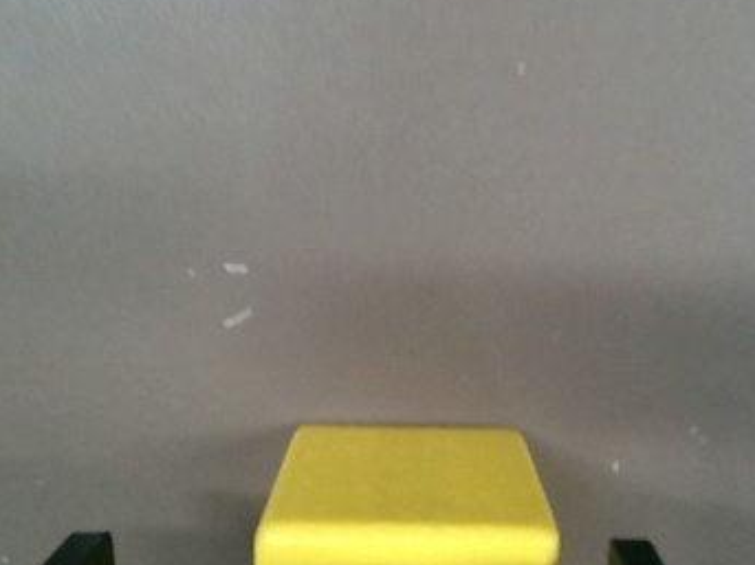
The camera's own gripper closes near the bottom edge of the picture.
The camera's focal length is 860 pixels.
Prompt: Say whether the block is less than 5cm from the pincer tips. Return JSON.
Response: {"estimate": true}

